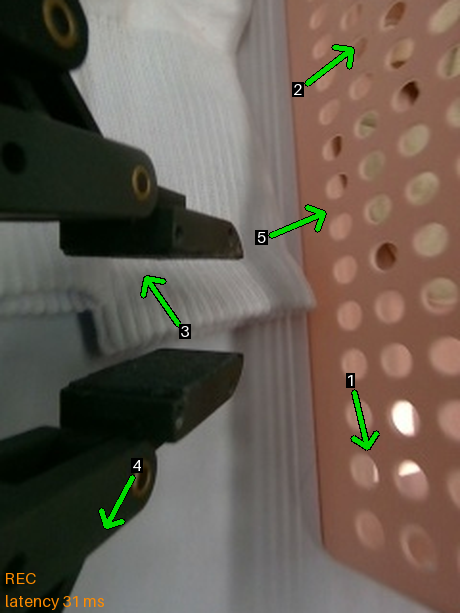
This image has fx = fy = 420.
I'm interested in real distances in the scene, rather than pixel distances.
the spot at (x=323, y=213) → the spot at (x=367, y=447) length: 78 mm.
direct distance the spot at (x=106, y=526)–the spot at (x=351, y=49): 157 mm.
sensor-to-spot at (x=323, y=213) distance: 148 mm.
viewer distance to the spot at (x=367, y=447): 125 mm.
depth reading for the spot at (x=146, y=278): 102 mm.
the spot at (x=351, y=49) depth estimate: 139 mm.
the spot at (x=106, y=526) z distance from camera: 64 mm.
